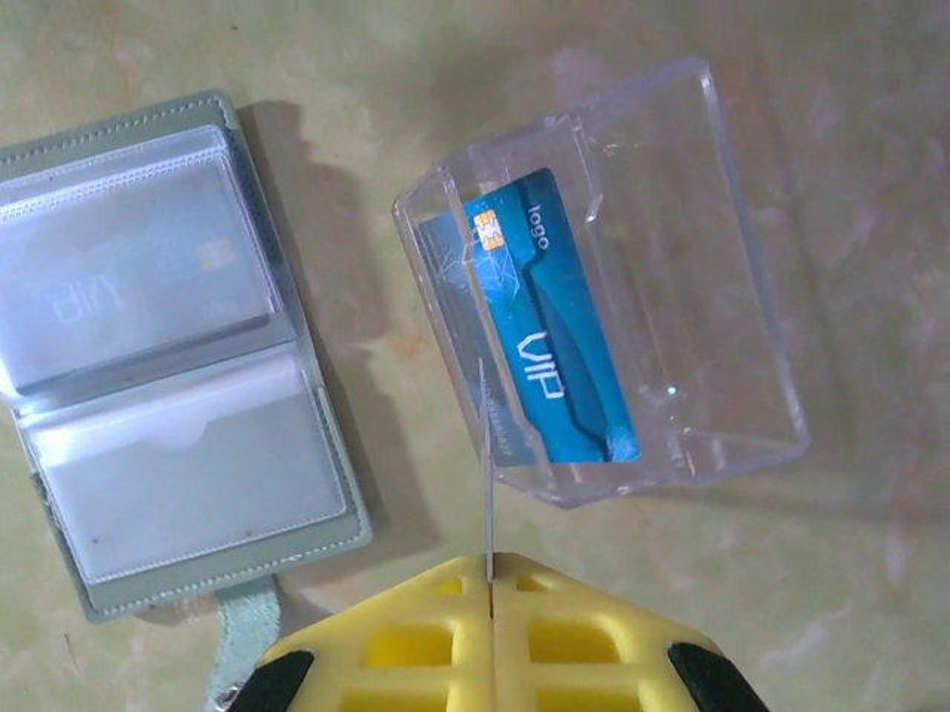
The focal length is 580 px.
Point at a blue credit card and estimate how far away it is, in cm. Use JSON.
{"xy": [526, 258], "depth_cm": 16.2}
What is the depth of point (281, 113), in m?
0.190
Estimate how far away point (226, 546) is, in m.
0.198
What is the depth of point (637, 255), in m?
0.203
